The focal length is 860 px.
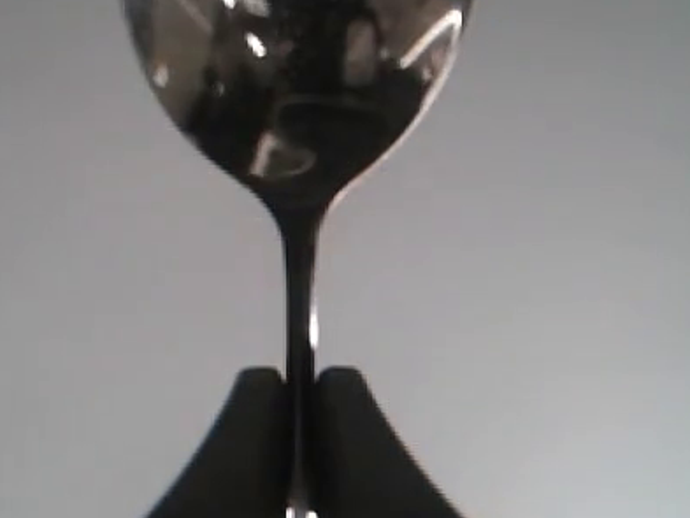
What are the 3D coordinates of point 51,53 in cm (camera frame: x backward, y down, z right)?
(-57.5, -14.1, -20.1)

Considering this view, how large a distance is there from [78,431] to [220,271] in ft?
0.491

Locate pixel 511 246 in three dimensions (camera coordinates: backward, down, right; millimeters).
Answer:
(-634, -9, 120)

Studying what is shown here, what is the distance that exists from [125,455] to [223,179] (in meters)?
0.206

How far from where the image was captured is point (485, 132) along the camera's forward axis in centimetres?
62.1

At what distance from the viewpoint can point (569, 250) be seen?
25.29 inches

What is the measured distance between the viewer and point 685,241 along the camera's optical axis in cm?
65.6

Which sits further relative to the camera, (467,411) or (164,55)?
(467,411)

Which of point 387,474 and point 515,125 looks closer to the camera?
point 387,474

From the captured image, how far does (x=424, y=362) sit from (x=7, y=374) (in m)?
0.294

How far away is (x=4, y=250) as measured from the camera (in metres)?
0.590

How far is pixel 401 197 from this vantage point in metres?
0.618

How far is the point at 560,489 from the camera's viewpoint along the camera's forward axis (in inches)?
25.88

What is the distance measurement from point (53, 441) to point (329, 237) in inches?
9.45

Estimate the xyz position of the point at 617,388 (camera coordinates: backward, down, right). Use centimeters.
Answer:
(-65.9, 9.4, 19.8)

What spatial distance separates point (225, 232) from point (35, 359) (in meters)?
0.159

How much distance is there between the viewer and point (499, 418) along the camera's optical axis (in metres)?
0.646

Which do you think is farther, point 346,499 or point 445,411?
point 445,411

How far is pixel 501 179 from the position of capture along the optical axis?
0.627 meters

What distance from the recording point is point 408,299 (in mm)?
627

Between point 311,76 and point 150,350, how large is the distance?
0.531 m
